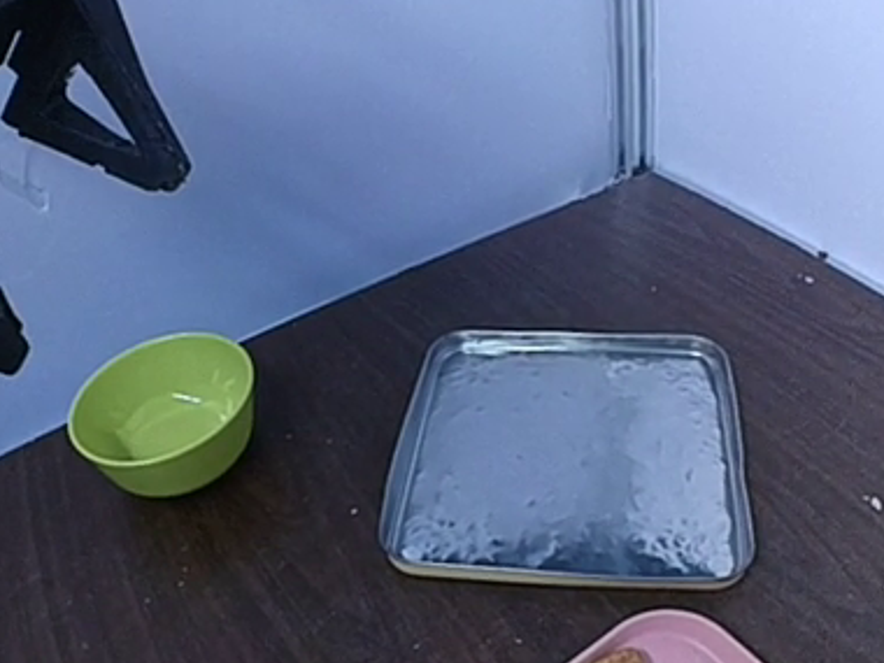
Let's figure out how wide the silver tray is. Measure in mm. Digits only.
192

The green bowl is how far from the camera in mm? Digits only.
477

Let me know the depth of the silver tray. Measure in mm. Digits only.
421

